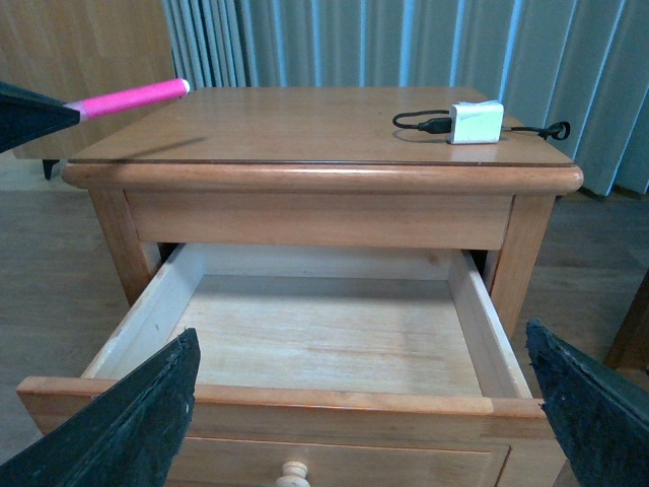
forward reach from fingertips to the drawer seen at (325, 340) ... 26.1 centimeters
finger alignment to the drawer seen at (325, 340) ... 0.9 centimeters to the left; 24.2 centimeters down
